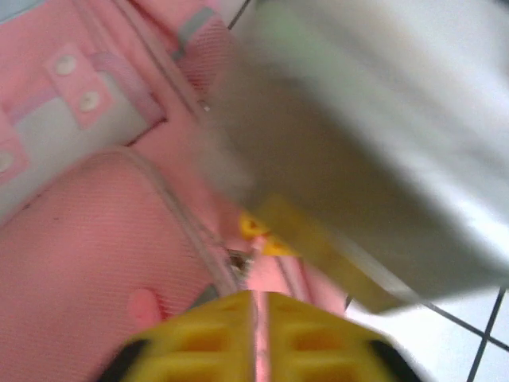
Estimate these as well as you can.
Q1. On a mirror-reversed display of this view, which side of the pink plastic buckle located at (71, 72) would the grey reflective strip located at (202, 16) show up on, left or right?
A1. left

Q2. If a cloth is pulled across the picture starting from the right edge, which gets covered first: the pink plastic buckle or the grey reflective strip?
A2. the grey reflective strip

